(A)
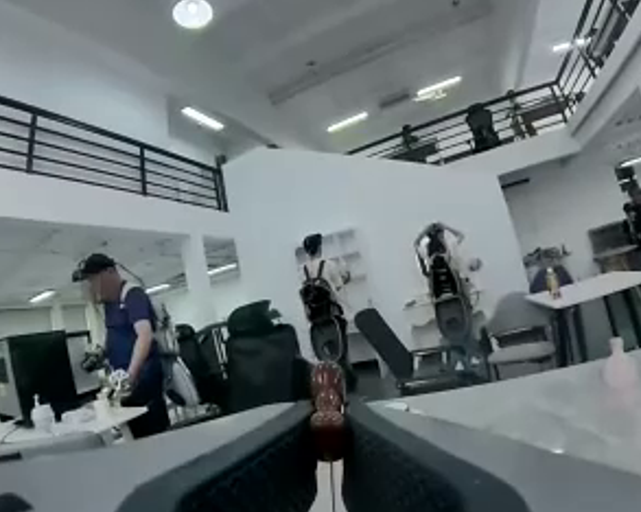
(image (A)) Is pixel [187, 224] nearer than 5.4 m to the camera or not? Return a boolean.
true
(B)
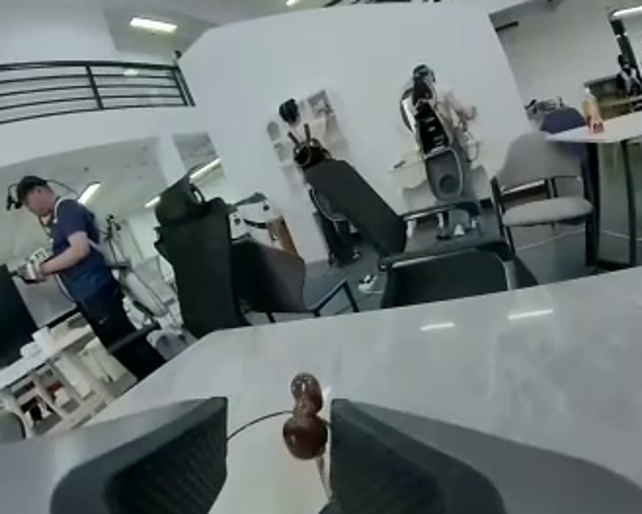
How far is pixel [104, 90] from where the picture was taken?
2.94 m
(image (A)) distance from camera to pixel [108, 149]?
3.68 m
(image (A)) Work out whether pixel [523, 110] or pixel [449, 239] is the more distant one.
pixel [523, 110]
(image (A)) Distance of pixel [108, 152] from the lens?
3.73 m
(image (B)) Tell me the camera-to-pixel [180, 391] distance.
0.37 m
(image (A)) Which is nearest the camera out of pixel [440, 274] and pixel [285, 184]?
pixel [440, 274]
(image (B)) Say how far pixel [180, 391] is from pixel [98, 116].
3.81 m
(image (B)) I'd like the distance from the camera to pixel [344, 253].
2.94 m
